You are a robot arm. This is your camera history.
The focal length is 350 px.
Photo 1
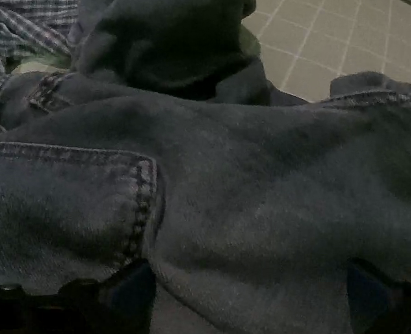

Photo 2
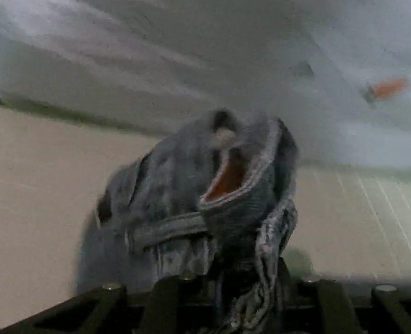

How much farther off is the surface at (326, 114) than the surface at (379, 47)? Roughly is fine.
80 mm
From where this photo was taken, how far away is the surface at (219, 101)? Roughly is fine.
445 mm
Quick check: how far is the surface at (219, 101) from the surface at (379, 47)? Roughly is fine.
216 mm
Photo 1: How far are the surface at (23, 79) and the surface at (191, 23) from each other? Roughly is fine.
108 mm
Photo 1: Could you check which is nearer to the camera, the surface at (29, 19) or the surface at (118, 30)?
the surface at (118, 30)
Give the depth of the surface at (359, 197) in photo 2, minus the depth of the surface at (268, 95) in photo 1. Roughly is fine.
235 mm
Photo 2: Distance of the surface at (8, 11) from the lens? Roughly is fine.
377 mm
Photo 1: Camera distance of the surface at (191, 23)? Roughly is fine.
197 mm
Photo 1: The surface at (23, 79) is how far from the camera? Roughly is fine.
184 mm
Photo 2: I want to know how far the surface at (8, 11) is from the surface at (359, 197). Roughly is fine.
561 mm
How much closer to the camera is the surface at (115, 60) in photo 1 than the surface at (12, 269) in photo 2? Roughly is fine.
72 mm
